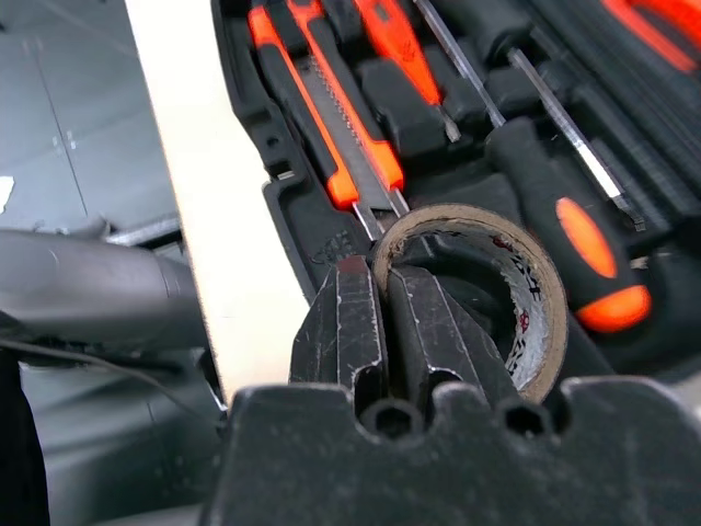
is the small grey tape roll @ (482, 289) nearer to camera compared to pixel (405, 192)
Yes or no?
yes
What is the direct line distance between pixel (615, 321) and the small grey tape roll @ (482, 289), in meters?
roughly 0.042 metres
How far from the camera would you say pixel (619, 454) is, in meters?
roughly 0.046 metres
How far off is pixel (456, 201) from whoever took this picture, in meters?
roughly 0.155 metres
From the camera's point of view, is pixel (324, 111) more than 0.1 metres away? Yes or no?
yes
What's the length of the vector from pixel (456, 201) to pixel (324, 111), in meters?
roughly 0.069 metres
